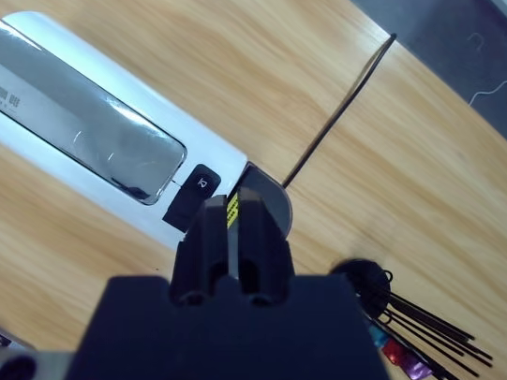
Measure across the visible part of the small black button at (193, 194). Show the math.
True size ≈ 4.7 cm
Edges: (173, 225), (210, 170)
Size in pixels = sqrt((210 - 173)^2 + (225 - 170)^2) = 66 px
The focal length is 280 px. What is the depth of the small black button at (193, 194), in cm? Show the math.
Distance from the camera = focal length * true size / size in pixels = 280 * 4.7 / 66 = 19.9 cm
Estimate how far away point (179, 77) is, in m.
0.40
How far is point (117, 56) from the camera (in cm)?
38.6
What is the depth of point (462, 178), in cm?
45.5
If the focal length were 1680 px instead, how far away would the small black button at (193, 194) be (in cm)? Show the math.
Distance from the camera = focal length * true size / size in pixels = 1680 * 4.7 / 66 = 119.6 cm
